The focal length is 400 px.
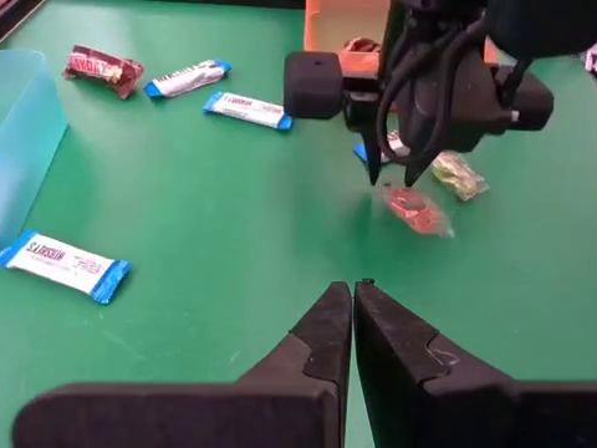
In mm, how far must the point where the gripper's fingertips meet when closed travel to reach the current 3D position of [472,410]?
67

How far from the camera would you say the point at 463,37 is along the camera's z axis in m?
0.214

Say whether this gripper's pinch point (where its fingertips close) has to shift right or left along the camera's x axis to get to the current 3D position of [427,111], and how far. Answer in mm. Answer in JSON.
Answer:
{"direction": "right", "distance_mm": 57}

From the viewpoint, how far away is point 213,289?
29.4 cm

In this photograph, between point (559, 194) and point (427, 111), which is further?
point (559, 194)

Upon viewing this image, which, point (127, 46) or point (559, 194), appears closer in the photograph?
point (559, 194)

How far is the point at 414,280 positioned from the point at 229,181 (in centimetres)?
17.9

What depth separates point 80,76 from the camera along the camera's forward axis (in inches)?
17.73

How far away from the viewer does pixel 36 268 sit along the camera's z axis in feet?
0.962

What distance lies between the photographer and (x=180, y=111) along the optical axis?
41.9 centimetres

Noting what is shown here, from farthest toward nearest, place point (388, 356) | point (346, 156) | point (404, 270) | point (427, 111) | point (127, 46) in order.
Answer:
point (127, 46) → point (346, 156) → point (404, 270) → point (427, 111) → point (388, 356)

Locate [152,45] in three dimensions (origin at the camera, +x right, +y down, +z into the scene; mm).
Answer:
(-178, -218, 498)

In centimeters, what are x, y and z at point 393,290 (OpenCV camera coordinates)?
(7.0, 4.9, 29.2)

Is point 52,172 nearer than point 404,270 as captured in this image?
No

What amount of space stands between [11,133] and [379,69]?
0.911ft

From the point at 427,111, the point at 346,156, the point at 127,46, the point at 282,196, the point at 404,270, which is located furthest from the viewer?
the point at 127,46

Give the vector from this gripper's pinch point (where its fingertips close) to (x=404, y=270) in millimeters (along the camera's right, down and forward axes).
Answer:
(66, 15, 193)

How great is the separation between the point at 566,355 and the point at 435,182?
0.169m

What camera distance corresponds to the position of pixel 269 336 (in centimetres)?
27.2

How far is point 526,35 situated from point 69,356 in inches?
12.30

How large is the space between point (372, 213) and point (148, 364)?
0.662 ft

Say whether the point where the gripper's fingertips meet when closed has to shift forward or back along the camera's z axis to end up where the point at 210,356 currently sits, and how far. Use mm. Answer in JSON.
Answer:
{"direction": "forward", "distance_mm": 155}

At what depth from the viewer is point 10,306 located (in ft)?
0.939

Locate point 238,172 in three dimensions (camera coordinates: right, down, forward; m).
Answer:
(-0.054, -0.046, 0.366)

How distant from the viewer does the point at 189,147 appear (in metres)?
0.386

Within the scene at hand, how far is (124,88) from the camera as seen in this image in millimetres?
428

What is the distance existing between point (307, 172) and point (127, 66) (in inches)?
9.02
